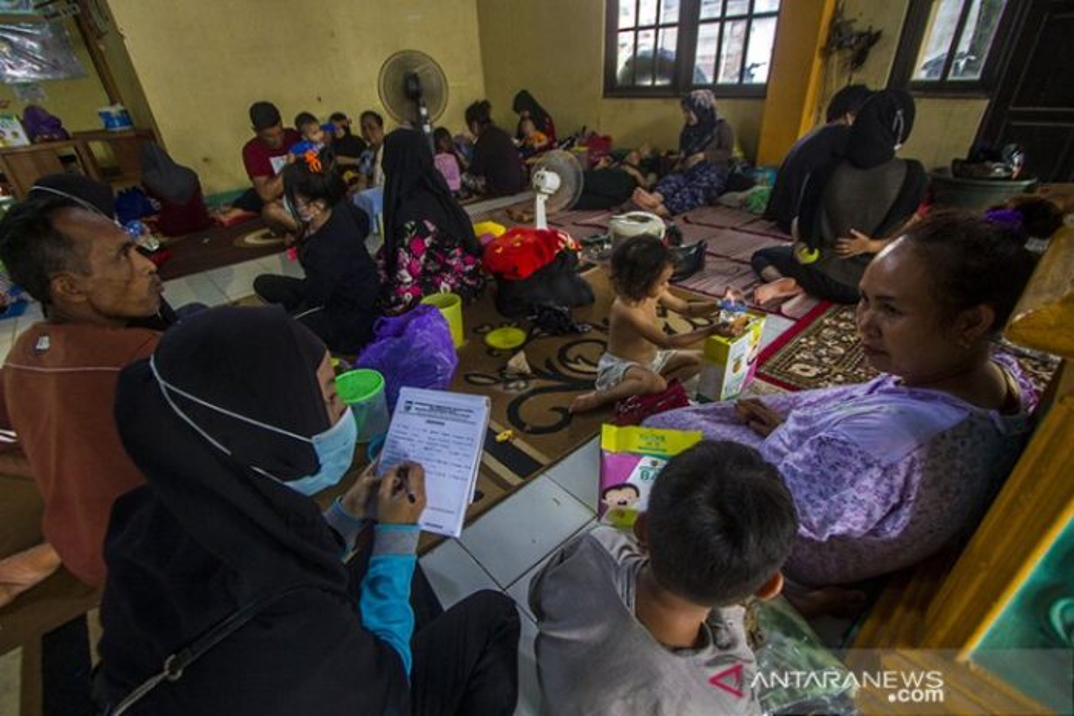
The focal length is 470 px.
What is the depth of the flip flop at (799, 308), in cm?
272.3
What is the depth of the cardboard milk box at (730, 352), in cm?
189.7
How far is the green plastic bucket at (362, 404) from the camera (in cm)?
184.8
